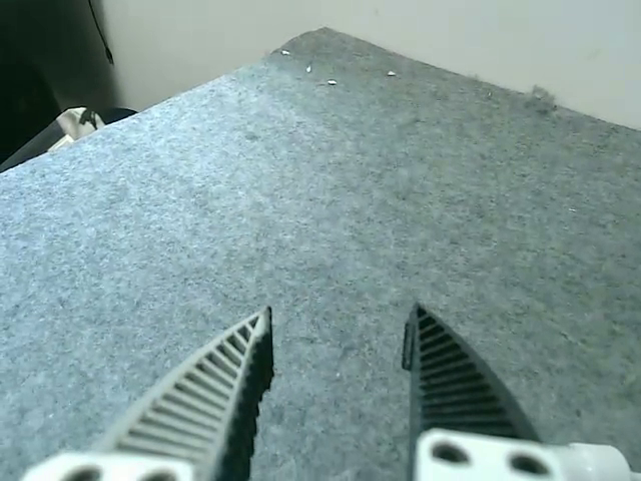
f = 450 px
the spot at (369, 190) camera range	0.355 m
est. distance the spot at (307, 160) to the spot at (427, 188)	0.103 m
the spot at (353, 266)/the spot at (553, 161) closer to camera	the spot at (353, 266)
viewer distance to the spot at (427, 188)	0.355 m
